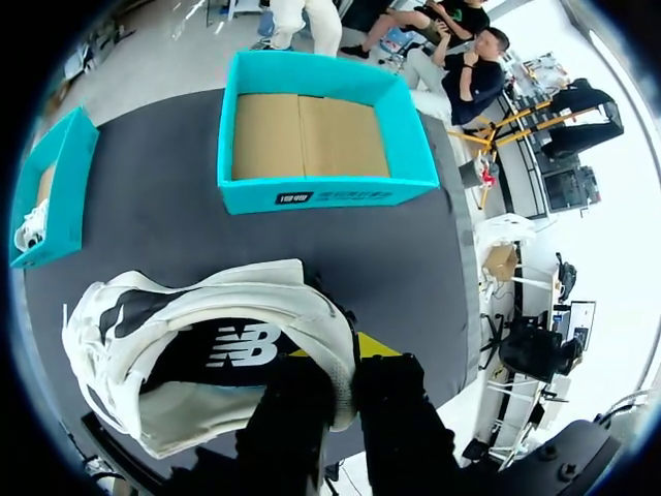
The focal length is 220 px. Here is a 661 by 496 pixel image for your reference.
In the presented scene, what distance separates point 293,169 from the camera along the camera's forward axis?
1.300 feet

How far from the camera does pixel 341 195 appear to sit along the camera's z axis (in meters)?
0.363

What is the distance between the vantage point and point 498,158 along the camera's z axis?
2153 millimetres

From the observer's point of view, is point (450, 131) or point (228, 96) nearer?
point (228, 96)

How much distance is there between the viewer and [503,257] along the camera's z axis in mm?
1716

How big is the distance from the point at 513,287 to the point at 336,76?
3.053m

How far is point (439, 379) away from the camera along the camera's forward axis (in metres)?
0.538

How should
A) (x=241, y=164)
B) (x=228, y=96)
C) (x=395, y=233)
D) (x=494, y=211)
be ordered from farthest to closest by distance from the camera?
1. (x=494, y=211)
2. (x=395, y=233)
3. (x=241, y=164)
4. (x=228, y=96)

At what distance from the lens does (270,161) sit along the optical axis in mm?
377

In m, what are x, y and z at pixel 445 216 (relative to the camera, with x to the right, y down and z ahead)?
(0.284, -0.109, 0.572)

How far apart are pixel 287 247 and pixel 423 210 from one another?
359mm

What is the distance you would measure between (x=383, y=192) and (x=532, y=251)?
277.0cm

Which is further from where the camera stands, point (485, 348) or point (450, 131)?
point (485, 348)

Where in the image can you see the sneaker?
[195, 355]

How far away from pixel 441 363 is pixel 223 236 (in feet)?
2.114

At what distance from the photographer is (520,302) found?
2.211 meters

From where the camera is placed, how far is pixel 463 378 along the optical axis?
59.2cm

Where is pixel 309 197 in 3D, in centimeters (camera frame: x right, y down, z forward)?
(-6.1, -9.2, 34.1)
